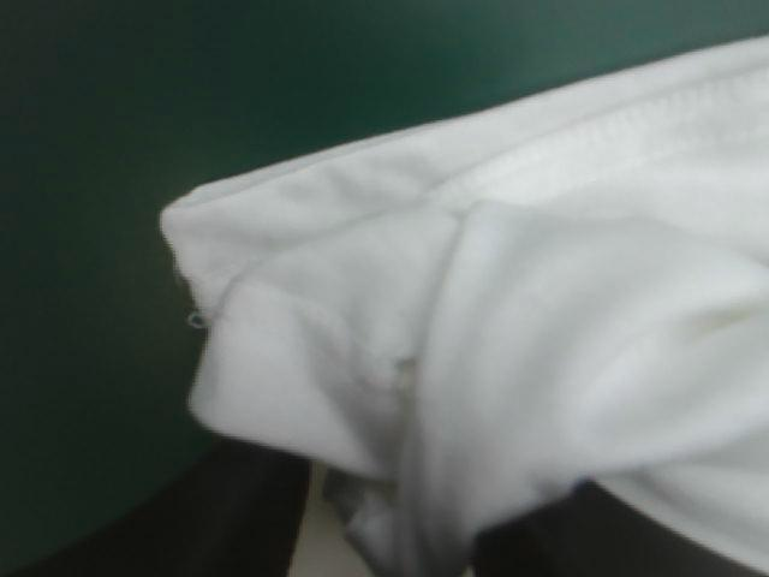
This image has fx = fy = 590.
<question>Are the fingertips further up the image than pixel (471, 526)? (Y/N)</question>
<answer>Y</answer>
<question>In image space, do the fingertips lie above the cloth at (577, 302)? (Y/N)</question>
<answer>N</answer>
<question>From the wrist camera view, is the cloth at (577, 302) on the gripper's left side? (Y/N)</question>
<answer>N</answer>
